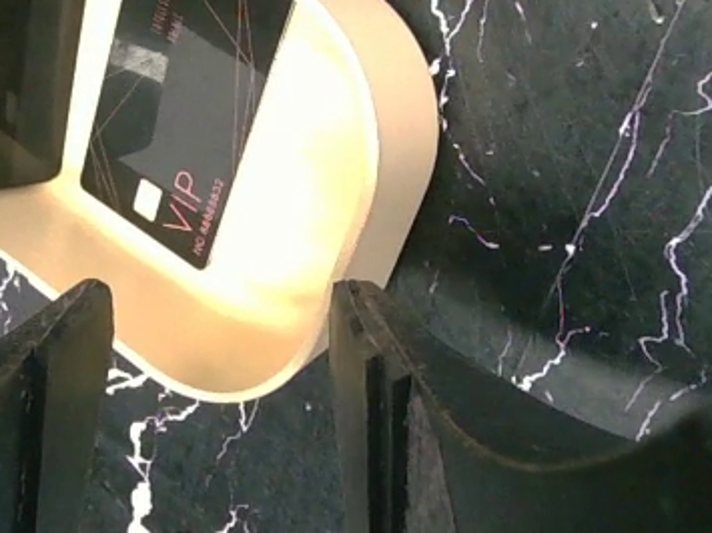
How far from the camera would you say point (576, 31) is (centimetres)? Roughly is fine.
17 centimetres.

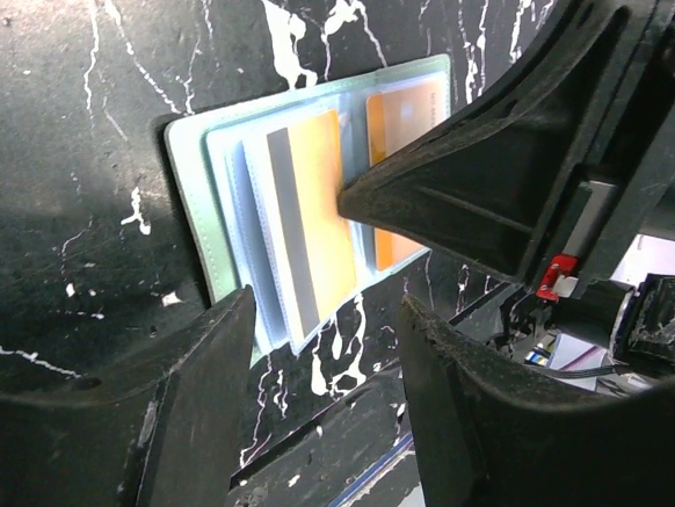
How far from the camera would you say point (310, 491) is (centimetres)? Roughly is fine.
26 centimetres.

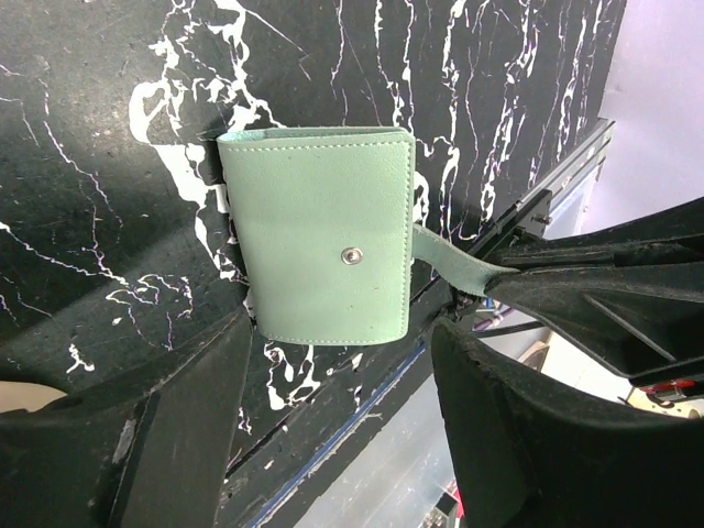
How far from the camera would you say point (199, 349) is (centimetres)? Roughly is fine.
11 centimetres.

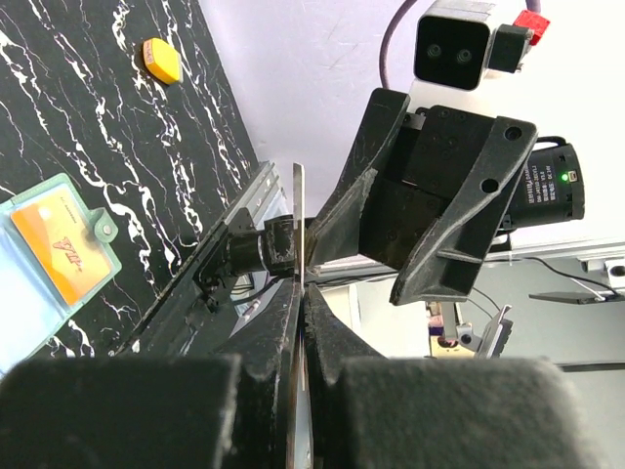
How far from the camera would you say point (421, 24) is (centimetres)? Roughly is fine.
22 centimetres.

